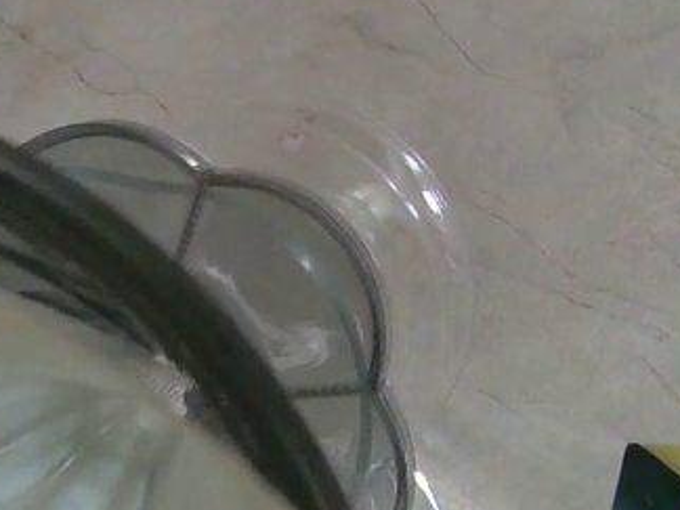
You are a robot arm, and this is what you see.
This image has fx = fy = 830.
Is it the case that pixel (299,236) lies farther from the camera than pixel (24,485)?
(A) Yes
(B) No
A
Is pixel (383,26) more distant from the camera than 0.15 m?
(A) No
(B) Yes
B
Tell me how far into the scene pixel (236,40) sits, measured from the camera.
(A) 0.437 m
(B) 0.226 m
B
What's the straight distance from pixel (383,26) over to pixel (649,126)?
(A) 0.072 m
(B) 0.051 m
A
Could you estimate how far pixel (571,112) is from the camera?
(A) 0.892 m
(B) 0.439 m
(C) 0.106 m
(D) 0.216 m
D
Let me know the depth of pixel (559,51).
(A) 0.213 m
(B) 0.374 m
A
Need depth of pixel (649,126) from the camera.
(A) 0.151 m
(B) 0.214 m
B
Estimate how far pixel (24,485) lies from pixel (559,51) in the physical scene.
(A) 0.325 m
(B) 0.166 m
(C) 0.637 m
(D) 0.084 m
B
